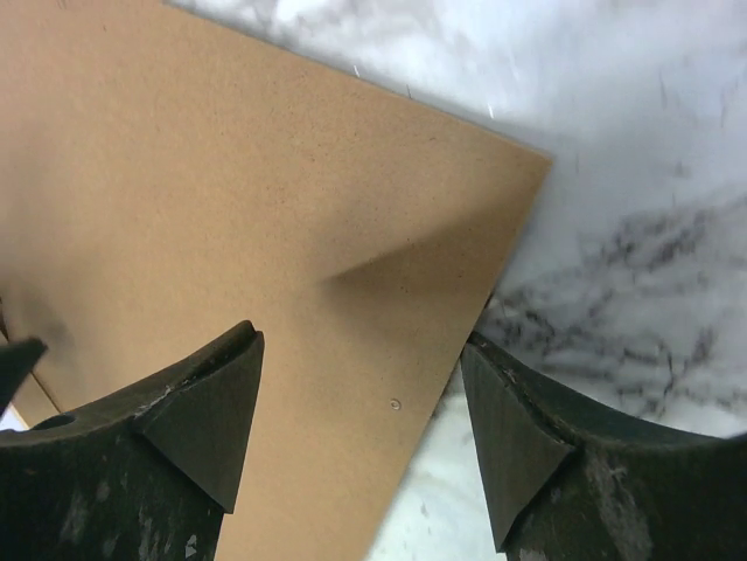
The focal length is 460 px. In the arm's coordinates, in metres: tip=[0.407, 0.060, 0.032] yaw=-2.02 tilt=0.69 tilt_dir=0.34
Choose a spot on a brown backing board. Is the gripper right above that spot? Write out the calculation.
Brown backing board: at (201, 180)
Going straight down, the gripper lands at: (384, 322)
Gap right in the picture ≈ -0.080 m
Gap up in the picture ≈ 0.045 m
Picture right, in the arm's axes = (cos(yaw), sin(yaw)) = (cos(-2.02), sin(-2.02)) = (-0.434, -0.901)
Picture up, in the arm's axes = (-sin(yaw), cos(yaw)) = (0.901, -0.434)
Move = gap right × picture right + gap up × picture up = -0.080 × (-0.434, -0.901) + 0.045 × (0.901, -0.434) = (0.075, 0.053) m
New position = tip + move = (0.407, 0.060) + (0.075, 0.053) = (0.482, 0.113) m
Length of the move = √(0.075² + 0.053²) = 0.092 m
Lined up (within 0.02 m)? 0.092 ≥ 0.02, so no
